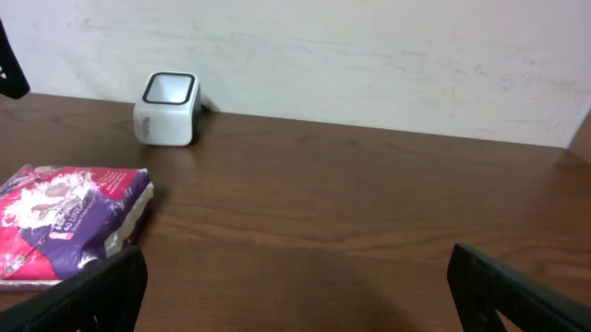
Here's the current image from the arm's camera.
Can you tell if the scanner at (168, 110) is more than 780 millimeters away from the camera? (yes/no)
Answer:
no
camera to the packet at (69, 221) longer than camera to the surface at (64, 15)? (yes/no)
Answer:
no
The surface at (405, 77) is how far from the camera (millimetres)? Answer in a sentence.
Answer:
The camera is 550 millimeters from the surface at (405, 77).
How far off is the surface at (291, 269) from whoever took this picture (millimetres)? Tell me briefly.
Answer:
Close to 293 millimeters.
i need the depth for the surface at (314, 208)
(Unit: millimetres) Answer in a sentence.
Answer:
That's 374 millimeters.
